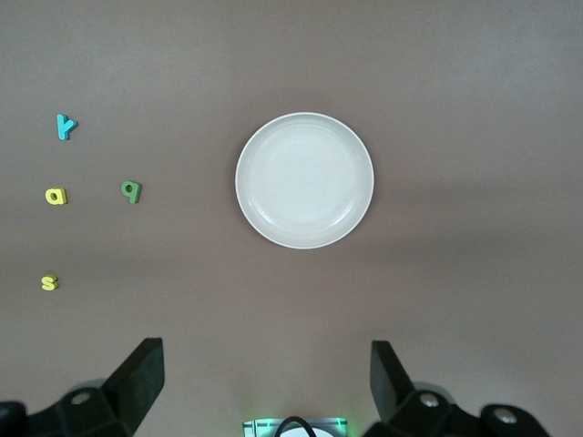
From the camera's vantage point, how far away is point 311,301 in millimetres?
588

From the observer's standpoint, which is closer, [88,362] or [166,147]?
[166,147]

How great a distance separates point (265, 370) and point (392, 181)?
0.394 meters

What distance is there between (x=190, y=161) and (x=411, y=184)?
33.1 centimetres

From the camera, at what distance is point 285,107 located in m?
0.498

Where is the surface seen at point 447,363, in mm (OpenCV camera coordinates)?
(275, 257, 625)

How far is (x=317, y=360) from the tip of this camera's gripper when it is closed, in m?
0.499

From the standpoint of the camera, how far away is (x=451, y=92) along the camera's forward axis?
0.493m

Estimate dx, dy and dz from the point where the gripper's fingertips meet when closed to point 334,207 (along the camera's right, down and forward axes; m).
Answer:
(0.073, -0.079, 0.372)

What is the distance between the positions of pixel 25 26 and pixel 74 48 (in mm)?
65

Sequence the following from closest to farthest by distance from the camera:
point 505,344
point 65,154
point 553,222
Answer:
point 65,154 → point 553,222 → point 505,344

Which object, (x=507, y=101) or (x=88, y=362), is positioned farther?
(x=88, y=362)

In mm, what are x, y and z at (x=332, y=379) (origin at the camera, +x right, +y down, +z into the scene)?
(71, 288, 634)

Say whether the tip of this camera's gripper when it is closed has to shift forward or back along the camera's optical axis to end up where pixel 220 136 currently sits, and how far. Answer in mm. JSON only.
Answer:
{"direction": "forward", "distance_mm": 345}

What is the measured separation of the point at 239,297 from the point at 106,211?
9.77 inches

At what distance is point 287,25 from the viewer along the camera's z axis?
46.7cm

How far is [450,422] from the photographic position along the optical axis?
97 millimetres

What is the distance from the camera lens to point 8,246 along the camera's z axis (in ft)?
1.830

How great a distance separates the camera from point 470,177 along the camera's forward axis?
1.733 ft

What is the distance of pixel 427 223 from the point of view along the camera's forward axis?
549 millimetres

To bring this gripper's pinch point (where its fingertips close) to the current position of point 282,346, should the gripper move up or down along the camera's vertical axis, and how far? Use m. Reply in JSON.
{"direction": "down", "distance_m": 0.161}

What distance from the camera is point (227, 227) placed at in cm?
54.9

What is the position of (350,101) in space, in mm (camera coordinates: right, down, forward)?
(80, -167, 496)

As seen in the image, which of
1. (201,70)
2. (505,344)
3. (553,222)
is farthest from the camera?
(505,344)

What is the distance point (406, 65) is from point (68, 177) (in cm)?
51.7

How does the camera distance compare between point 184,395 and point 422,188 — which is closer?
point 422,188

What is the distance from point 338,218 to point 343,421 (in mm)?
402
